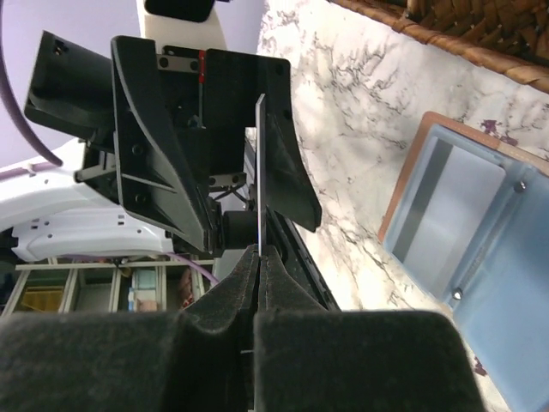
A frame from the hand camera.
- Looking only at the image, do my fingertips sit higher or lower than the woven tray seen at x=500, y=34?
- lower
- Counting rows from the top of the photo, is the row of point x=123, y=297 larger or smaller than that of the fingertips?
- larger
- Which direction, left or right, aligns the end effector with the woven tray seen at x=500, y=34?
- right
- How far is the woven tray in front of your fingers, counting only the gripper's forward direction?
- around 7.7 centimetres
